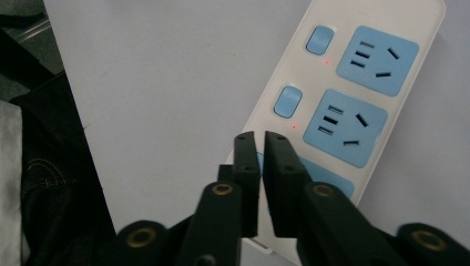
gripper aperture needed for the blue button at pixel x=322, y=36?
1.1 cm.
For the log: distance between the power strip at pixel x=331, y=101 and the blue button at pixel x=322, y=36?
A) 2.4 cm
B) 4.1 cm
B
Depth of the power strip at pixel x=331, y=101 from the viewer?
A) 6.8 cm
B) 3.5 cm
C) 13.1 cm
C
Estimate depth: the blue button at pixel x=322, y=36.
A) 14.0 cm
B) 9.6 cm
A
